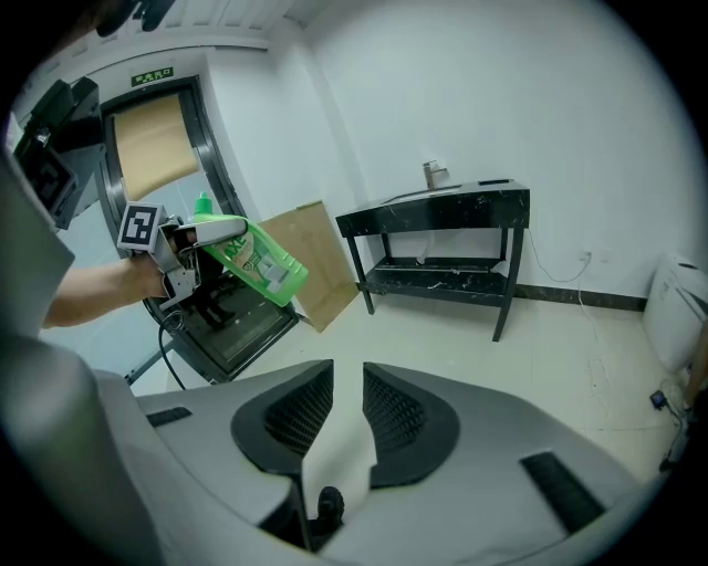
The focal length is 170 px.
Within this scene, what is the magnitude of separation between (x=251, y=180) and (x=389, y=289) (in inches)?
46.36

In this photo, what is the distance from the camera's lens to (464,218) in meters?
0.573

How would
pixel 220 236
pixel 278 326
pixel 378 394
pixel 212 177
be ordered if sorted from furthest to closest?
pixel 278 326 → pixel 212 177 → pixel 220 236 → pixel 378 394

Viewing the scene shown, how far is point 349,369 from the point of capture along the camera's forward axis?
3.269 ft

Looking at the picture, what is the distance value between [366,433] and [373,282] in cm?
90.3

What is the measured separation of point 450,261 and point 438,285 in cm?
29.1

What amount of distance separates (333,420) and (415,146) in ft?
5.606

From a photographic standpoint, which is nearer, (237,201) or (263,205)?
(263,205)

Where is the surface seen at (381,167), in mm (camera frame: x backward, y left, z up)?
(-1095, -231, 861)

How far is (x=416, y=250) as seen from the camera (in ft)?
4.271

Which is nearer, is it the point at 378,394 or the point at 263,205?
the point at 378,394

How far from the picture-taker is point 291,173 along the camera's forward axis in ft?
3.630

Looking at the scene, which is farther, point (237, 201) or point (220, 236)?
point (237, 201)

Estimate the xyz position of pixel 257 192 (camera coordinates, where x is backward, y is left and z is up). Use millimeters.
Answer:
(-957, 622, 600)

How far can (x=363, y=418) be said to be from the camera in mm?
710

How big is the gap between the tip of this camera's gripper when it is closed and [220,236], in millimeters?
231

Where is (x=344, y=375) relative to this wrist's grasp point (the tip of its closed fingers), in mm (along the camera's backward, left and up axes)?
(-866, 28, -534)

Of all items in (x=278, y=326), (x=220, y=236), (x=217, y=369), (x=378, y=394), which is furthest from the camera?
(x=278, y=326)

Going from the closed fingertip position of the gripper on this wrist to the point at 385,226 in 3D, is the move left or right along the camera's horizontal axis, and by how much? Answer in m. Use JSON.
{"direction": "right", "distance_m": 0.191}

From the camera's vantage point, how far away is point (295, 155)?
110.3cm

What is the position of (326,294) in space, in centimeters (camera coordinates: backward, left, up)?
(-143.0, 20.2, -10.6)

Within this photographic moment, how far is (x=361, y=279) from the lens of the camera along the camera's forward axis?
47.77 inches

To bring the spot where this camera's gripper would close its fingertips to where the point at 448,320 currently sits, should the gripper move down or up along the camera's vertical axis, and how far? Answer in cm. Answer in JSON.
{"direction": "down", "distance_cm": 21.3}

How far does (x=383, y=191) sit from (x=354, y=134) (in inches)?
20.17

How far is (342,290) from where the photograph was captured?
1563 mm

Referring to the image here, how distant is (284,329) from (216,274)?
1409 millimetres

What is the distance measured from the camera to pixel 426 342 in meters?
0.986
